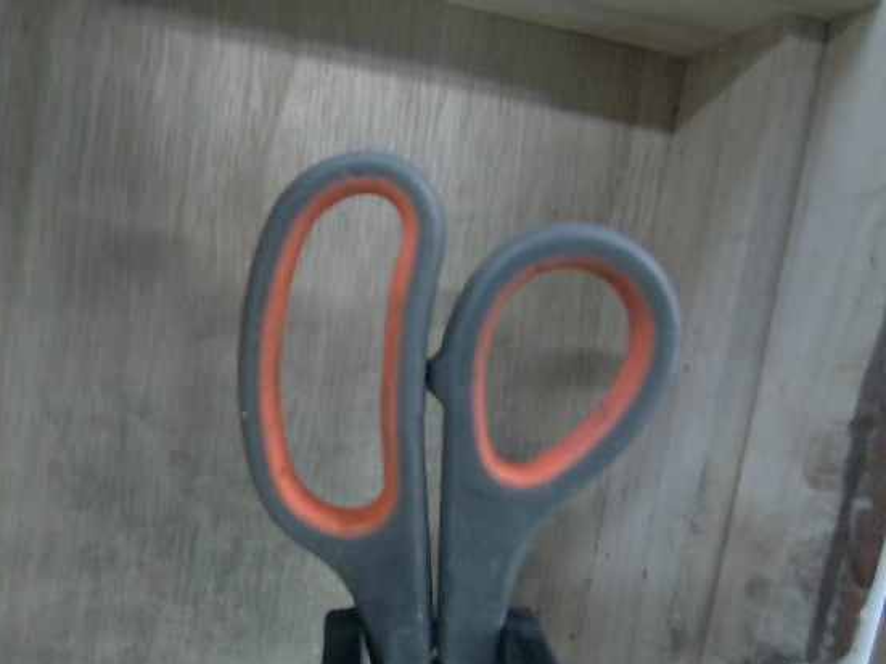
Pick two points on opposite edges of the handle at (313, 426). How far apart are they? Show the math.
True span ≈ 3.4 cm
Edges: (242, 424), (422, 430)
Span in the image = √((422 − 242)² + (430 − 424)²) = 180 px
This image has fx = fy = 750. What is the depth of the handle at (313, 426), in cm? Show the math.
Depth = focal length × true span ÷ span in the image = 750 × 3.4 ÷ 180 = 14.2 cm
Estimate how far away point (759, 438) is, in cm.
16.5
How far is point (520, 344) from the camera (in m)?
0.192
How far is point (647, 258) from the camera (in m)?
0.137
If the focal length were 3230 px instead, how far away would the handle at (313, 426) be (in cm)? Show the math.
Depth = focal length × true span ÷ span in the image = 3230 × 3.4 ÷ 180 = 61.0 cm
